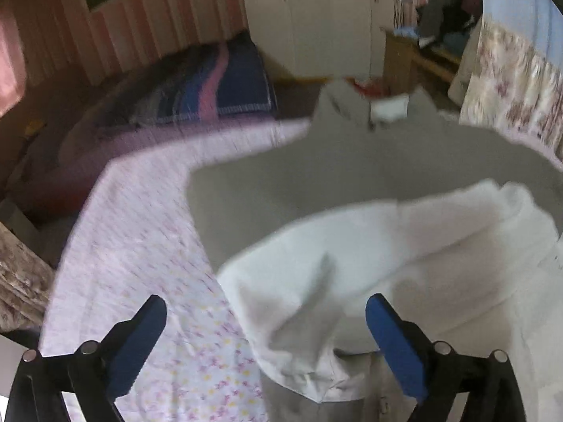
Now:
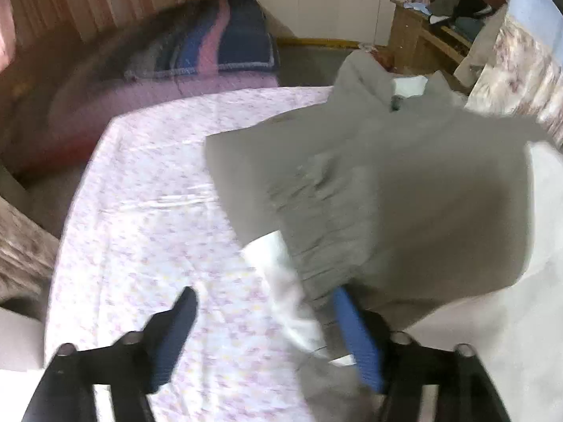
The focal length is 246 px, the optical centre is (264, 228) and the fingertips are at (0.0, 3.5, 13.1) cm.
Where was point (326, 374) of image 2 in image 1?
[297, 411]
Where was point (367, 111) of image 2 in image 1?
[344, 136]
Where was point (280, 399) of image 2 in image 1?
out of view
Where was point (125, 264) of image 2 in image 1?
[109, 297]
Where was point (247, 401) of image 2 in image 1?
out of view
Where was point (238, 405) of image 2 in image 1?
out of view
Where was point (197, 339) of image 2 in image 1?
[169, 370]
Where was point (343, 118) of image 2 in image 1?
[316, 145]
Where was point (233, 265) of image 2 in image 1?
[206, 299]
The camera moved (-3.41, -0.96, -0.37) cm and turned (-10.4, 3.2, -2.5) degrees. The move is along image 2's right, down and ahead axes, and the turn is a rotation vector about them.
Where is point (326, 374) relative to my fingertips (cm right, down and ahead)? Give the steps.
Match in image 1: (297, 411)
Lens distortion: too large to triangulate
Depth ≈ 15.2 cm
Right of the camera ≈ 4.5 cm
Down from the camera ≈ 10.6 cm
Offset = (right, down, depth) − fingertips = (4.5, 10.6, 15.2) − (0.0, 3.5, 13.1) = (4.5, 7.1, 2.1) cm
Between the fingers? no
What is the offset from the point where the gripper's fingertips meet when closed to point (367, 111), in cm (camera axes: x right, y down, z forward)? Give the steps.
Match in image 1: (344, 136)
Lens distortion: too large to triangulate
Depth ≈ 22.4 cm
Right of the camera ≈ 11.1 cm
Down from the camera ≈ -12.5 cm
Offset = (right, down, depth) − fingertips = (11.1, -12.5, 22.4) − (0.0, 3.5, 13.1) = (11.1, -16.0, 9.3) cm
Between the fingers? no
